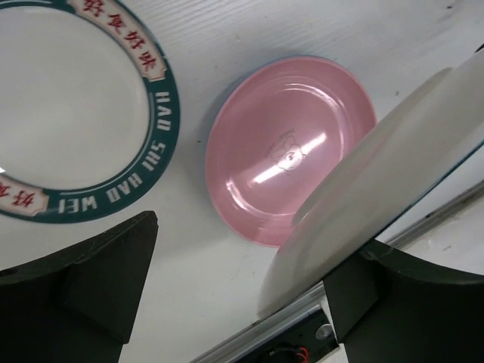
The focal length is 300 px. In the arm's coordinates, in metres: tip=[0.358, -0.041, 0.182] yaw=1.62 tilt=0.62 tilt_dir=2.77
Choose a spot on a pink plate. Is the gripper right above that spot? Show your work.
Pink plate: pixel (296, 116)
Where the gripper would land: (193, 151)
Offset right in the picture ≈ 0.109 m
Offset up in the picture ≈ 0.031 m
Picture right, in the arm's axes = (cos(yaw), sin(yaw)) = (cos(1.62), sin(1.62)) = (-0.049, 0.999)
Picture up, in the arm's axes = (-sin(yaw), cos(yaw)) = (-0.999, -0.049)
Move = offset right × picture right + offset up × picture up = 0.109 × (-0.049, 0.999) + 0.031 × (-0.999, -0.049) = (-0.036, 0.107) m
Target = tip + move = (0.358, -0.041) + (-0.036, 0.107) = (0.322, 0.066) m
Distance to move = √((-0.036)² + 0.107²) = 0.113 m
Lined up (within 0.02 m)? 0.113 ≥ 0.02, so no
